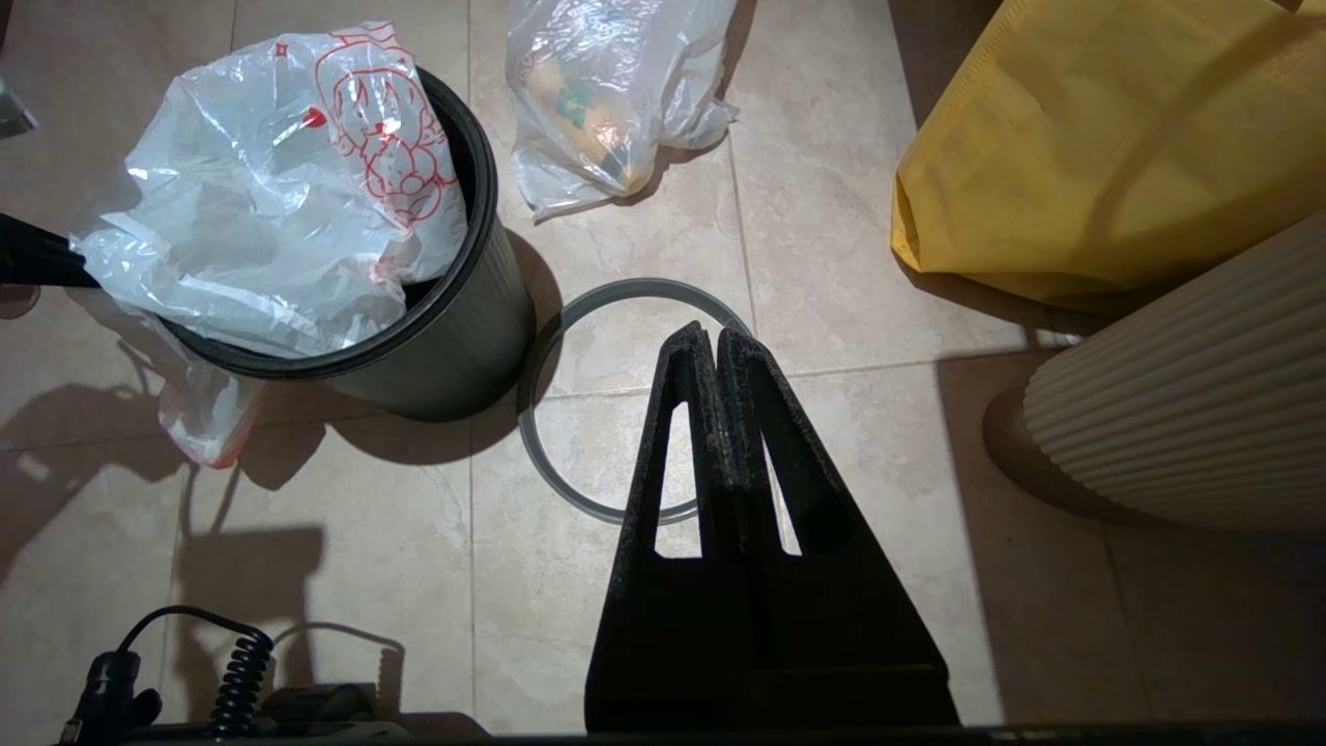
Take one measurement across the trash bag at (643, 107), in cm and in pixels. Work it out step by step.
Actual span ≈ 22.9 cm
Opposite edges: (516, 110), (729, 106)
Apparent span = √((729 − 516)² + (110 − 106)²) = 213 px
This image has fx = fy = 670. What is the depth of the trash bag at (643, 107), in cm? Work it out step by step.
Depth = focal length × actual span ÷ apparent span = 670 × 22.9 ÷ 213 = 72.0 cm
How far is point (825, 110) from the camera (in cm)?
75.1
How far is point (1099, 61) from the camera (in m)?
0.44
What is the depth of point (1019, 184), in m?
0.54
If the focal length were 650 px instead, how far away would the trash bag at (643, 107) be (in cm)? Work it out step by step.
Depth = focal length × actual span ÷ apparent span = 650 × 22.9 ÷ 213 = 69.9 cm
